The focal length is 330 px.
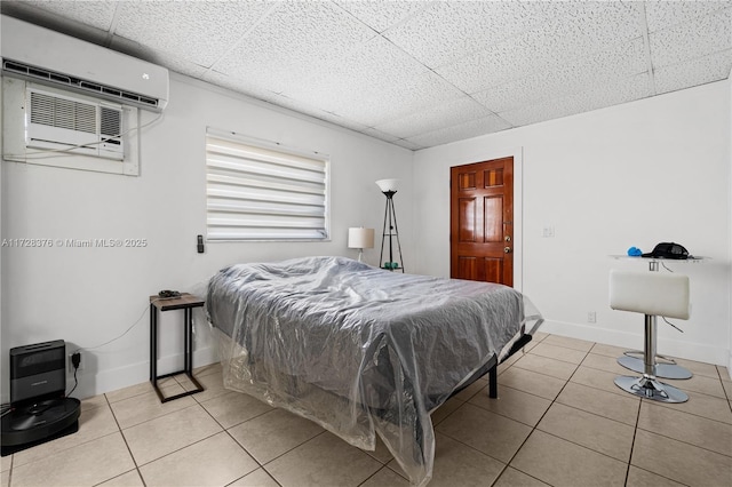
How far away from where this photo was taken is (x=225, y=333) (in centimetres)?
251

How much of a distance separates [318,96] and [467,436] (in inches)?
118

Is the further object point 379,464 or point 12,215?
point 12,215

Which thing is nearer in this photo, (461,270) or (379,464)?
(379,464)

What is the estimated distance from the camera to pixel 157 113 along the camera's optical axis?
104 inches

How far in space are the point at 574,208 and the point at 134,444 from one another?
429 centimetres

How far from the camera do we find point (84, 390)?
231cm

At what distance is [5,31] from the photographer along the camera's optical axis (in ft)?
6.26

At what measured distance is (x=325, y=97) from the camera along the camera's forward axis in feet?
10.6

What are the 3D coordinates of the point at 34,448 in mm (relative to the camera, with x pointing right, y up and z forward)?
(-1753, -1087, 1759)

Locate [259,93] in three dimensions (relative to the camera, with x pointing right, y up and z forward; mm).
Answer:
(-1004, 1412, 3119)

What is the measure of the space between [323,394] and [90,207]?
2131 millimetres

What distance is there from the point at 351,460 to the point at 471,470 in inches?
23.0

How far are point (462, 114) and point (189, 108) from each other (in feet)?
8.95

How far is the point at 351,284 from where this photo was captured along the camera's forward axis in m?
2.65

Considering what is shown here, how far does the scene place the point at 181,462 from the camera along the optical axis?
1.66 m

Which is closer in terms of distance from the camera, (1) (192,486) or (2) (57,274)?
(1) (192,486)

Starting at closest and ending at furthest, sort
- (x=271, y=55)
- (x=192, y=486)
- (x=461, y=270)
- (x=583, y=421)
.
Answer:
(x=192, y=486) < (x=583, y=421) < (x=271, y=55) < (x=461, y=270)

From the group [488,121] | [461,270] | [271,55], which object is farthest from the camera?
[461,270]

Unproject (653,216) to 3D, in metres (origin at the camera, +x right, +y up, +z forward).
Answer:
(2.78, 0.26, 3.21)

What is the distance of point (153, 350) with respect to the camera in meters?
2.53

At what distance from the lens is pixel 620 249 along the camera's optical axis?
3393mm

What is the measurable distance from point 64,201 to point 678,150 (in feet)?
16.6
